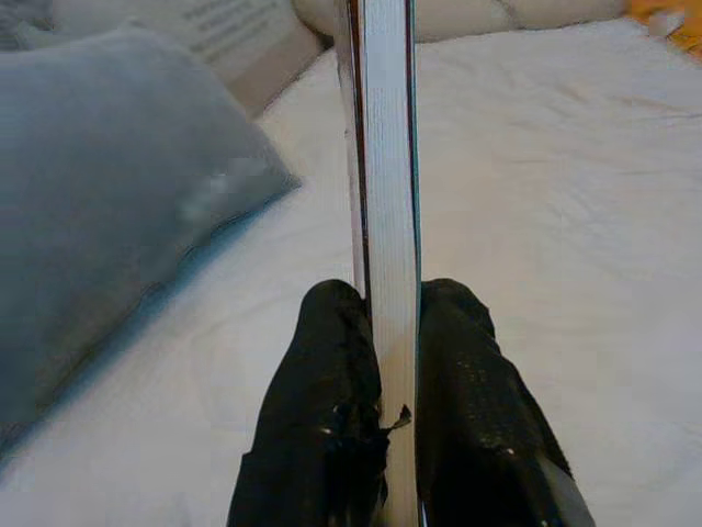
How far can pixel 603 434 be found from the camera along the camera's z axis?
26.7 cm

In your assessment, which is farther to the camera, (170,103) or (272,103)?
(272,103)

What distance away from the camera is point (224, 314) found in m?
0.383

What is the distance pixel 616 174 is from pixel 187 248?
1.532 feet

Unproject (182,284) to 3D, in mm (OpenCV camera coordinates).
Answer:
(-159, 24, 421)

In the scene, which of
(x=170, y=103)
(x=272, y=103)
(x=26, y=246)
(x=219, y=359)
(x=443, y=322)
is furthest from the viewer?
(x=272, y=103)

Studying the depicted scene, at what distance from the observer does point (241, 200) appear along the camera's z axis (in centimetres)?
44.7

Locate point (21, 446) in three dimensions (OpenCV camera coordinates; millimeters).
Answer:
(-227, 129, 307)

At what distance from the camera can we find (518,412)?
61 millimetres

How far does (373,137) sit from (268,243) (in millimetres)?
397

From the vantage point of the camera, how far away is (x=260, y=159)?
0.478 m

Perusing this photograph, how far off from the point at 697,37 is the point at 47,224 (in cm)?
107.2

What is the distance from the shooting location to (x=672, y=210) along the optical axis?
0.431 m

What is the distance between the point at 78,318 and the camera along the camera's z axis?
319 mm

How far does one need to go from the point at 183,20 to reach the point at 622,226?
608 millimetres

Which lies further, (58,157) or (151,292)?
(151,292)

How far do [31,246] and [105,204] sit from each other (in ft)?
0.190

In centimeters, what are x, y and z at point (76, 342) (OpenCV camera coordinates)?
(-20.0, 6.0, 32.4)

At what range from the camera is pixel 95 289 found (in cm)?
32.6

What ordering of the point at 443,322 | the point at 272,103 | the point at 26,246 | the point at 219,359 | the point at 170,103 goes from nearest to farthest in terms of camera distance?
the point at 443,322, the point at 26,246, the point at 219,359, the point at 170,103, the point at 272,103

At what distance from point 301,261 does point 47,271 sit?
0.206 meters

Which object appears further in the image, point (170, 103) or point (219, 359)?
point (170, 103)

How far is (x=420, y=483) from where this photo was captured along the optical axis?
0.239 ft
